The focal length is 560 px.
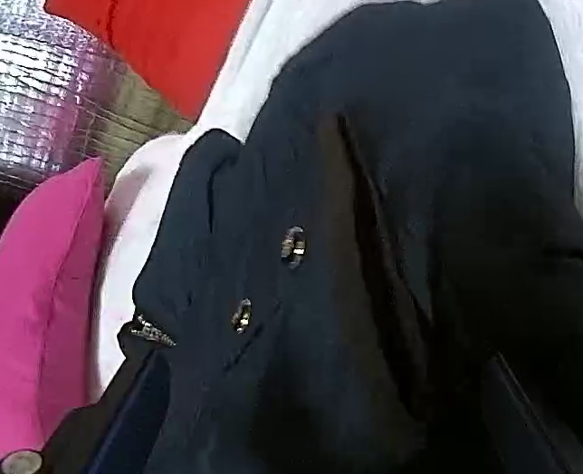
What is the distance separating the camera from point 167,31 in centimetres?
65.6

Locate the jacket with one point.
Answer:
(401, 156)

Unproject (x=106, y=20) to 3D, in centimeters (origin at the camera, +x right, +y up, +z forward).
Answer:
(-27.0, 30.7, 73.0)

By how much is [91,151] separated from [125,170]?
1.277 ft

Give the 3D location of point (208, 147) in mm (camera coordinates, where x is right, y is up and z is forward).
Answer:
(-57, 60, 374)

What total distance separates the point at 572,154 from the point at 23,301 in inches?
21.81

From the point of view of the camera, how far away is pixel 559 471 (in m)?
0.07

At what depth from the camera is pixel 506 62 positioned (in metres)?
0.16

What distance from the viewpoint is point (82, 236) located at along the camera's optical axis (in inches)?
21.91

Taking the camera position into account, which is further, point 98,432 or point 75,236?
point 75,236

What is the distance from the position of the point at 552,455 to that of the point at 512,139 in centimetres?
9.6

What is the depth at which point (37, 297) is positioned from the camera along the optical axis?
0.54 meters

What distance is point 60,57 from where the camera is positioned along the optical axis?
2.826 feet

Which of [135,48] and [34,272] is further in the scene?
[135,48]

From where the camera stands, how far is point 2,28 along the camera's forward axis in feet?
2.62

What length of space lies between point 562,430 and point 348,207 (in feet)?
0.31

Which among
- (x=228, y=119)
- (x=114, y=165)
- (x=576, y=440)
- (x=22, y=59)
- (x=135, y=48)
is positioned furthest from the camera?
(x=114, y=165)

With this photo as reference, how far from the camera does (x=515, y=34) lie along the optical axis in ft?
0.55
